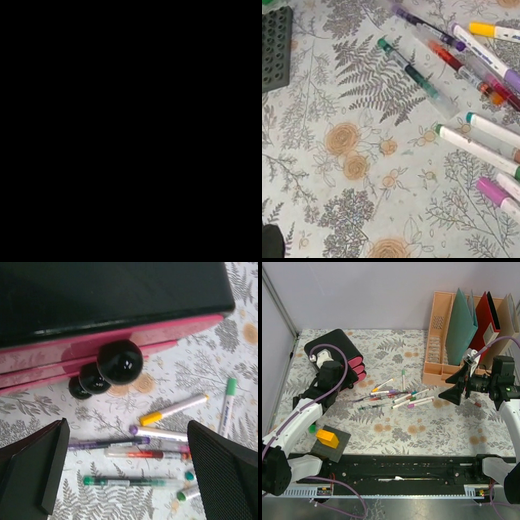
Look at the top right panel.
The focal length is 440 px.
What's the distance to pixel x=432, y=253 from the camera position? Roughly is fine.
38 centimeters
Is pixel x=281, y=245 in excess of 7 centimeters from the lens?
yes
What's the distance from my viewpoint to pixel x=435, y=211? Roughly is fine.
40 centimeters
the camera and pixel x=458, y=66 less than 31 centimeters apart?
no
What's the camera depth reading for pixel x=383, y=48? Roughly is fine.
52 centimeters
